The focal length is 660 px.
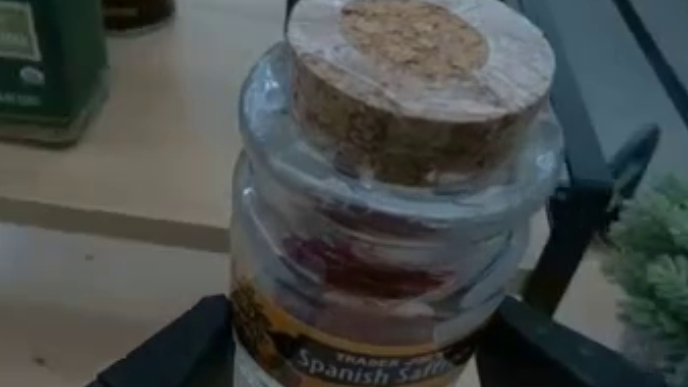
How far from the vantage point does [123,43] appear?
268 millimetres

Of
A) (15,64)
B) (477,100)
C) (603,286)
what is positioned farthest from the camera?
(603,286)

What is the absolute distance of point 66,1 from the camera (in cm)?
18.7

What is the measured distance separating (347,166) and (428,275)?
0.017 m

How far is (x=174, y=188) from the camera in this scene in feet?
0.690

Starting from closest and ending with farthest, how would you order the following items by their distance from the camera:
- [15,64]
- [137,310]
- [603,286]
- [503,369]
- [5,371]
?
[503,369] < [15,64] < [5,371] < [137,310] < [603,286]

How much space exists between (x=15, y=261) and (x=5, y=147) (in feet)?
0.610

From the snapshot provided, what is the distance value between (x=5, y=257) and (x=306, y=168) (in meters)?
0.360

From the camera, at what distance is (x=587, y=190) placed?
177 millimetres

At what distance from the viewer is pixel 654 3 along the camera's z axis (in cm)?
264.6

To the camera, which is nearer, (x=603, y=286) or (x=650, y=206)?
(x=650, y=206)

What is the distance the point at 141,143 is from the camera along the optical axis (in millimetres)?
224

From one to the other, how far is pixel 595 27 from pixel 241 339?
8.420ft

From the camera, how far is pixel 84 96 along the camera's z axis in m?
0.212

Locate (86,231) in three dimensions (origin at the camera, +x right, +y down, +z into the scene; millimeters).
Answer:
(-83, 12, 206)

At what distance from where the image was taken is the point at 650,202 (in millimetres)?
286

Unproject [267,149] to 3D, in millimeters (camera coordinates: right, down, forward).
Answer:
(-9, -5, 75)

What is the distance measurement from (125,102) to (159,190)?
4.9 centimetres

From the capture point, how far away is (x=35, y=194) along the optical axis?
0.659ft

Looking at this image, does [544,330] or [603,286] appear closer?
[544,330]

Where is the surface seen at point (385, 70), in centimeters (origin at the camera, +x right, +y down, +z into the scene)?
(0.4, -1.3, 7.2)

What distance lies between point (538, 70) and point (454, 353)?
40mm

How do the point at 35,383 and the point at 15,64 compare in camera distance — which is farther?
the point at 35,383
